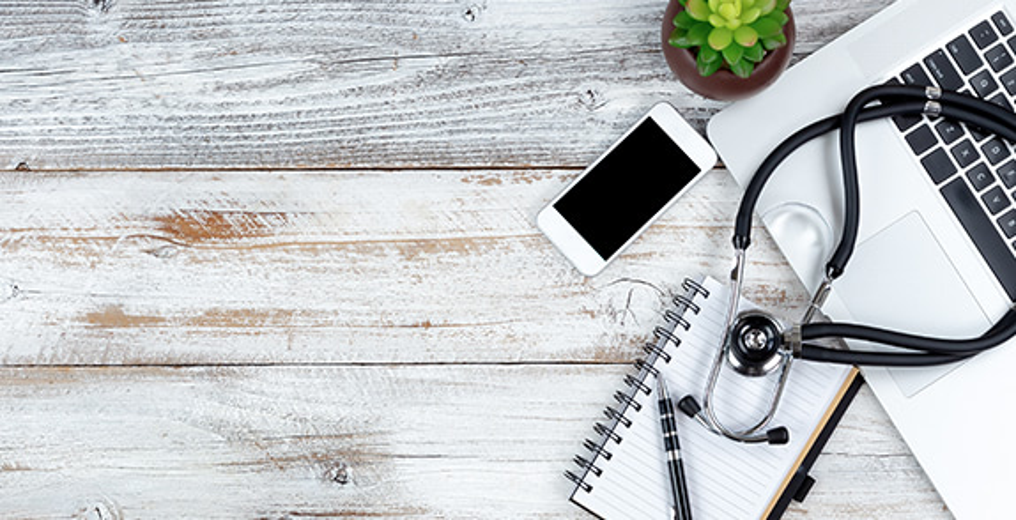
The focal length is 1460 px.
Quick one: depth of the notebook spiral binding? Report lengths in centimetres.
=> Approximately 101.5 centimeters
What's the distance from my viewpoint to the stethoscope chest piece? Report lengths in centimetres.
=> Approximately 98.1 centimeters
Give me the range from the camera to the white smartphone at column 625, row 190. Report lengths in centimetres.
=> Approximately 103.4 centimeters
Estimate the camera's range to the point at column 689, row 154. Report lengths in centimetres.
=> Approximately 103.5 centimeters
